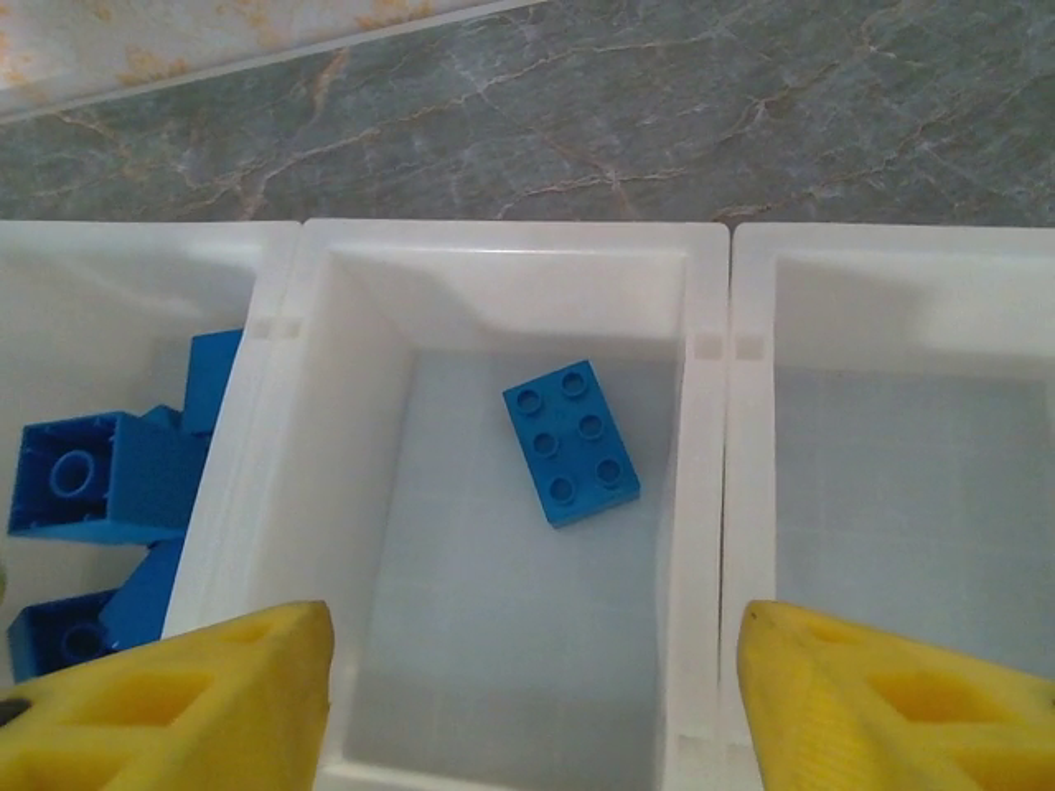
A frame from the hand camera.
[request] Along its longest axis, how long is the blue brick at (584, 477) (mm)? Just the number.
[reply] 49
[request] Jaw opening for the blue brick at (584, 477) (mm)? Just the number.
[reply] 31
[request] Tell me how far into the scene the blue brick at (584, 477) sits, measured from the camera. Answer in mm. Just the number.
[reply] 209
